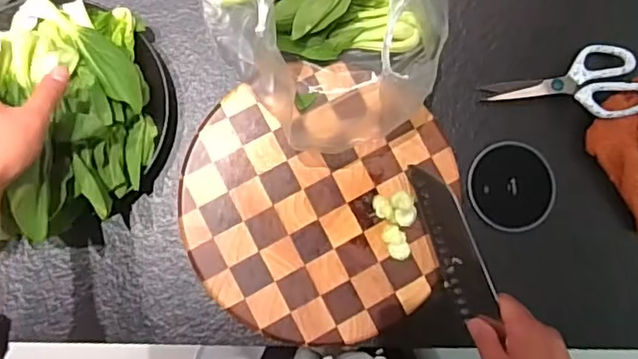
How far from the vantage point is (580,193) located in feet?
2.35

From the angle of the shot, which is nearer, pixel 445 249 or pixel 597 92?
pixel 445 249

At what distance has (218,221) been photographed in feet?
2.15

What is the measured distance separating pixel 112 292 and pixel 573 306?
1.820 ft

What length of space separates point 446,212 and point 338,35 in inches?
9.84

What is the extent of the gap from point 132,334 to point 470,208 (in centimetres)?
41.5

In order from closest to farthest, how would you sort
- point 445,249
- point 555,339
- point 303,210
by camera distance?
point 555,339
point 445,249
point 303,210

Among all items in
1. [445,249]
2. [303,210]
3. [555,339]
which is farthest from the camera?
[303,210]

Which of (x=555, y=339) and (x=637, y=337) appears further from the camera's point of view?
(x=637, y=337)

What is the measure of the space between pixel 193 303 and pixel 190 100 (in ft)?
0.77

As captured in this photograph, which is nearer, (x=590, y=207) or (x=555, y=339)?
(x=555, y=339)

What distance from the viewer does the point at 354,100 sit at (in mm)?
672

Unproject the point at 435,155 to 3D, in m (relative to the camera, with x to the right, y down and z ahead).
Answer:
(0.139, -0.030, 0.683)

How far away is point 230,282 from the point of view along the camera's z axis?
653 millimetres

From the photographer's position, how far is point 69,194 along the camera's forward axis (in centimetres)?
56.0

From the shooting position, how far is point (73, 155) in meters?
0.56

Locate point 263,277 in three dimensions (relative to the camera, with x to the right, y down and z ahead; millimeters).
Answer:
(-63, 108, 656)

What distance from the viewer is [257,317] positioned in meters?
0.65

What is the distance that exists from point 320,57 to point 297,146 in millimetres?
106

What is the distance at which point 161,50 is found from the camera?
0.68 m

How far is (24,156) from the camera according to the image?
469 mm

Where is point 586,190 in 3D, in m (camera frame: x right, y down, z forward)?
(0.331, 0.012, 0.713)

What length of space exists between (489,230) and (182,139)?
1.250 ft
